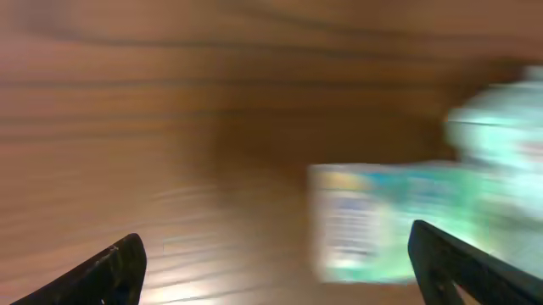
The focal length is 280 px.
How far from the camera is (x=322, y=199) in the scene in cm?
15.1

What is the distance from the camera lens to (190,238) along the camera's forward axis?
147 mm

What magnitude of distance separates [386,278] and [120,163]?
157 millimetres

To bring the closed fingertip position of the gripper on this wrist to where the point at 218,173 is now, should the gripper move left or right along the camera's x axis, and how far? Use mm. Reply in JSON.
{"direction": "left", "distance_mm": 27}

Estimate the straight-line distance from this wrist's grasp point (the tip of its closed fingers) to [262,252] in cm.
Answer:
5.7

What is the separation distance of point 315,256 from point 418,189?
6.8 centimetres

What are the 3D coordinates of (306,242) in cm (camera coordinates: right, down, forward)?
(2.0, 5.0, 15.0)

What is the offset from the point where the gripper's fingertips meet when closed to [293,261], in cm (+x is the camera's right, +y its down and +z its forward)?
(1.3, 2.5, 5.5)

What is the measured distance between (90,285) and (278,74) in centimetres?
12.2

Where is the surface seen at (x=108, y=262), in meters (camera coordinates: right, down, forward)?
(-0.045, 0.031, 0.076)

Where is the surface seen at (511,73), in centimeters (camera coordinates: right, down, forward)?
(13.9, -4.5, 15.6)

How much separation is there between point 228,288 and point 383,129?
0.121 metres

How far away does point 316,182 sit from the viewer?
0.150 m

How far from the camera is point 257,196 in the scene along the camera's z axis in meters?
0.149

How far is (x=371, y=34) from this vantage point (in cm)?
15.2

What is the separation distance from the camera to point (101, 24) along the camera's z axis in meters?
0.144

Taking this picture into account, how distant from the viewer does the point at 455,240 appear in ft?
0.257

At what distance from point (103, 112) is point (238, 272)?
11.2 cm

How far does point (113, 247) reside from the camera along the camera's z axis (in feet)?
0.267

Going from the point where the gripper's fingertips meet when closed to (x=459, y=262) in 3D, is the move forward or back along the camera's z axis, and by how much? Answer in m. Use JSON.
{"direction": "back", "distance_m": 0.023}

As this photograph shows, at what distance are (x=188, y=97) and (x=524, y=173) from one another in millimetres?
194

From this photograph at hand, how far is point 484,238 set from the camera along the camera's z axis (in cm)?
15.5
